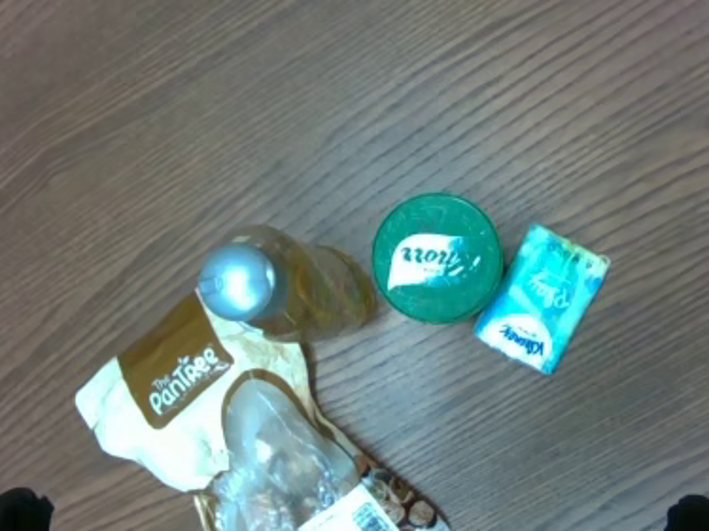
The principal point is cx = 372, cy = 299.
Input: Relative to the camera, where is the teal wipes packet? Axes are x right, y down, z forward; units are centimetres.
Output: 8.8, 1.4, 35.2
Input: From the gripper camera's point of view, where exactly is the green-lidded jar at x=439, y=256? Please answer with x, y, z in centimetres using the axes x right, y down, z forward.
Output: 3.3, -2.1, 29.9
